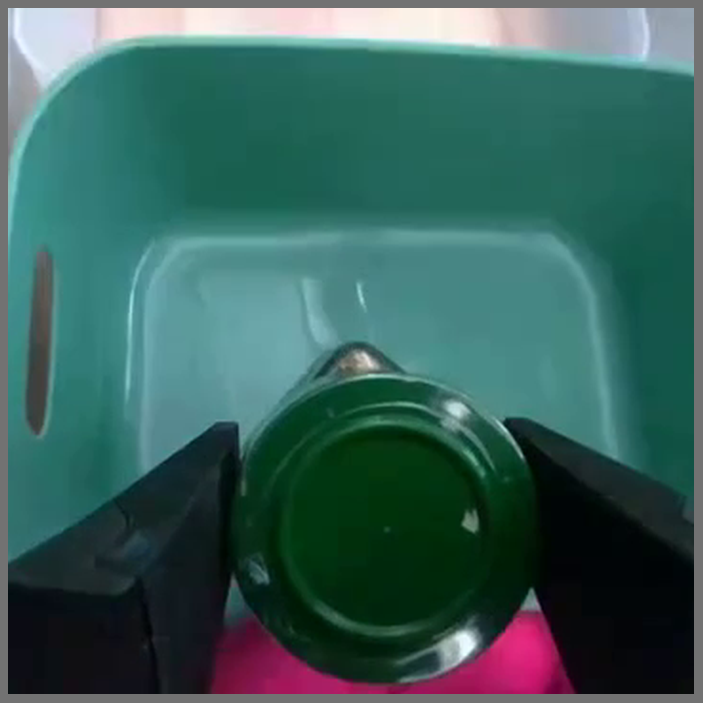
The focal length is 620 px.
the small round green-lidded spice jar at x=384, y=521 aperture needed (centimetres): 4.5
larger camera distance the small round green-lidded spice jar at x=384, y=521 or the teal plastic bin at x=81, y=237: teal plastic bin
